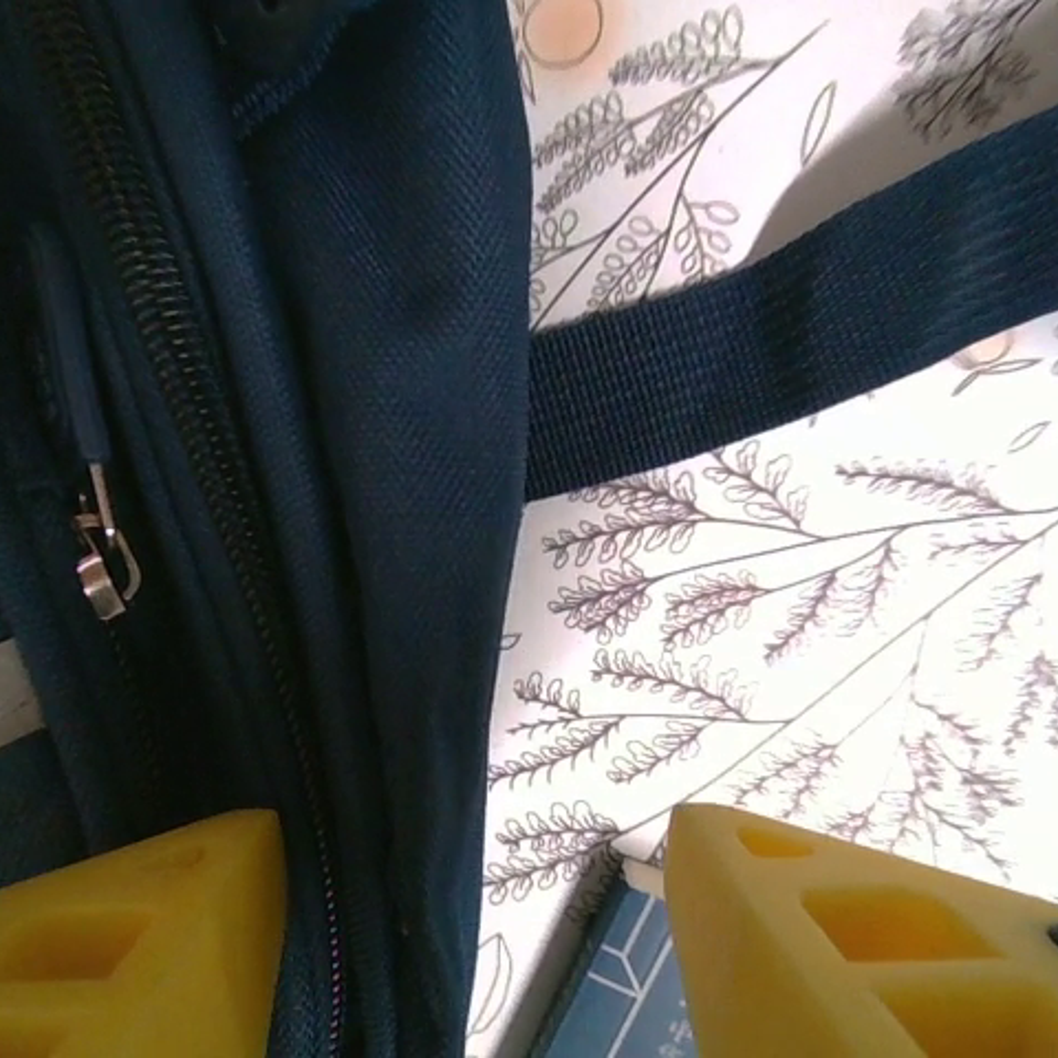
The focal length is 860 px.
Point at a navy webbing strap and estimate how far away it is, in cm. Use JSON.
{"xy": [1028, 221], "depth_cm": 11.6}
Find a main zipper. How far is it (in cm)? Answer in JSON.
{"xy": [122, 199], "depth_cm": 8.6}
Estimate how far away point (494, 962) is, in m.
0.147
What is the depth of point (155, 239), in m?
0.087
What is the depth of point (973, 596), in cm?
13.2
